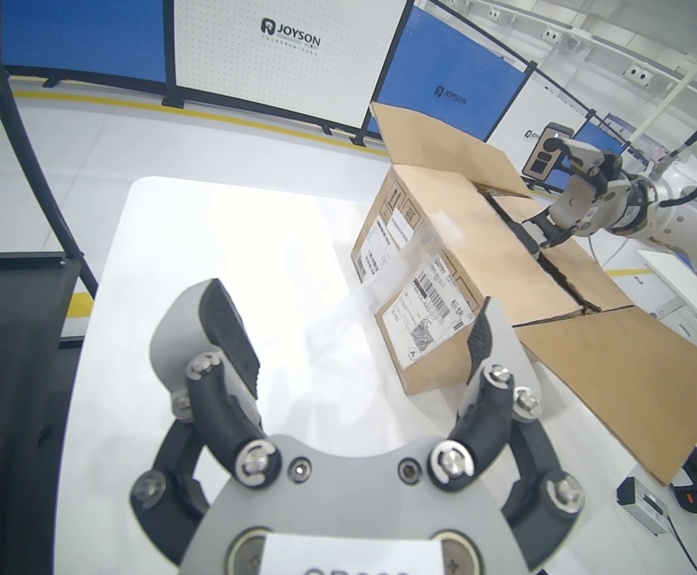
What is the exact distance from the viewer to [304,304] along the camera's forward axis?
13.62 inches

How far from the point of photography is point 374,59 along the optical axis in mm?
1963

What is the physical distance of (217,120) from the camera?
187.1 cm

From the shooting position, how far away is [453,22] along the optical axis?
2001 millimetres

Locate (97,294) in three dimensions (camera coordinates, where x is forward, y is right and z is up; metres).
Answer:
(0.258, -0.270, -0.007)

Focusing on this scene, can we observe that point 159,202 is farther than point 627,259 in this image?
No

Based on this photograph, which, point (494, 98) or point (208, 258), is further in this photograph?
point (494, 98)

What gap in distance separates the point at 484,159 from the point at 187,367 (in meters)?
0.508

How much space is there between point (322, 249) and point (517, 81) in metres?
3.298

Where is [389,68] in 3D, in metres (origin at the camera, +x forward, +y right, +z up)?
(2.052, 0.281, 1.796)

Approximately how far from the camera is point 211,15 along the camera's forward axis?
1496 millimetres

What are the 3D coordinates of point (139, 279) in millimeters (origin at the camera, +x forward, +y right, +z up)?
(286, -246, 10)

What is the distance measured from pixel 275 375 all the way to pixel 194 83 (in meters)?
2.411

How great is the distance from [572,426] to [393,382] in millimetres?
298

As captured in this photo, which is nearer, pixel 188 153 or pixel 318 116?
pixel 188 153

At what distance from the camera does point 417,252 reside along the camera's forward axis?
283 millimetres

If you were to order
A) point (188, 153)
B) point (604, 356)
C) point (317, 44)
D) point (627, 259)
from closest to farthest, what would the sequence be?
point (604, 356), point (188, 153), point (317, 44), point (627, 259)

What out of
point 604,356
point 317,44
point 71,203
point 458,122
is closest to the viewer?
point 604,356

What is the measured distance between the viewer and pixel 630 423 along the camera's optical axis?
149 millimetres

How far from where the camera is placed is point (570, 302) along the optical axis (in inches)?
10.13

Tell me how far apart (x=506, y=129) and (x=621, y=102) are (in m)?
2.919

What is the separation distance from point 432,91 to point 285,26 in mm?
1344

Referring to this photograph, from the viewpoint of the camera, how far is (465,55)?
2.115 metres
